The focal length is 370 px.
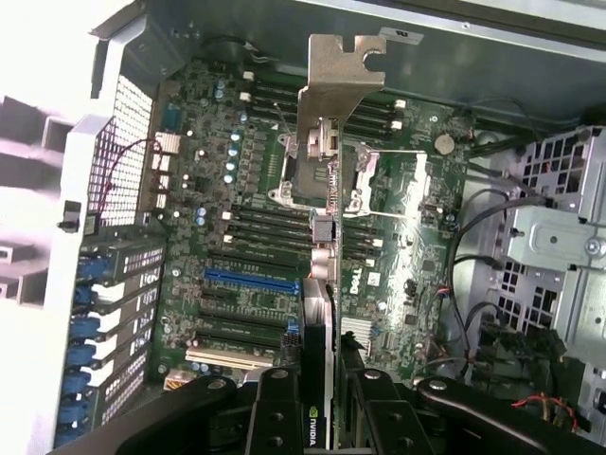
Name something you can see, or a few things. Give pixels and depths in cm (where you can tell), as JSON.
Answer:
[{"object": "gpu", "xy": [325, 204]}, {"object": "drive cage", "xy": [558, 245], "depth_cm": 30.0}]

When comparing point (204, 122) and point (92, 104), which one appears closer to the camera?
point (92, 104)

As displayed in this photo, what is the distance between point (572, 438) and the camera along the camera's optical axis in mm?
77

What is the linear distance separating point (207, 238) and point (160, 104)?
0.133 meters

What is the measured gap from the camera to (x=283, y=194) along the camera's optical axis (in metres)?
0.367

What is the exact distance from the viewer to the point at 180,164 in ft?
1.201

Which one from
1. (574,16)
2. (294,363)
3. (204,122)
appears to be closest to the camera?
(294,363)

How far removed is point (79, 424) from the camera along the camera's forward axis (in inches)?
10.43

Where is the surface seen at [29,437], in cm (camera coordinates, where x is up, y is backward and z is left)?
(-12.6, -22.6, 16.7)

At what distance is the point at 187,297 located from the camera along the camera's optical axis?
37.5 cm

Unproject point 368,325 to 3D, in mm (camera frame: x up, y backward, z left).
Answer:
(-95, -378, -67)

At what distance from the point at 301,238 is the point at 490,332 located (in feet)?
0.630

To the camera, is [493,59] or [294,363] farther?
[493,59]

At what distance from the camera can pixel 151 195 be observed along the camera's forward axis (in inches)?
13.87

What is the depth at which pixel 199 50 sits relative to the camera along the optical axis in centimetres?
33.8

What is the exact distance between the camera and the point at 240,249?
37.2 cm

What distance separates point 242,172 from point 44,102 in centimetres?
21.8

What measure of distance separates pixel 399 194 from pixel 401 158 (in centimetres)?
3.6
